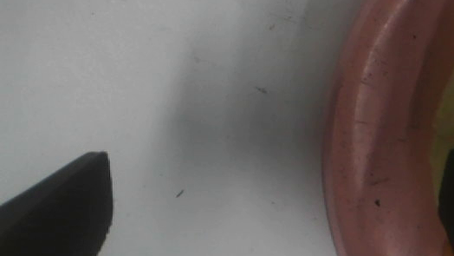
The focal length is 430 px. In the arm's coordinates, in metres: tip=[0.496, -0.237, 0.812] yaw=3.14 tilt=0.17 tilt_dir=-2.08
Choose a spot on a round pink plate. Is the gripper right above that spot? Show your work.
Round pink plate: at (407, 39)
Going straight down, the gripper lands at: (262, 117)
Offset right in the image ≈ 0.058 m
Offset up in the image ≈ 0.031 m
Image right, in the arm's axes = (cos(yaw), sin(yaw)) = (cos(3.14), sin(3.14)) = (-1.000, 0.002)
Image up, in the arm's axes = (-sin(yaw), cos(yaw)) = (-0.002, -1.000)
Move = offset right × image right + offset up × image up = 0.058 × (-1.000, 0.002) + 0.031 × (-0.002, -1.000) = (-0.058, -0.031) m
Target = tip + move = (0.496, -0.237) + (-0.058, -0.031) = (0.438, -0.268) m
Length of the move = √((-0.058)² + (-0.031)²) = 0.066 m
Lined up (within 0.02 m)? 0.066 ≥ 0.02, so no
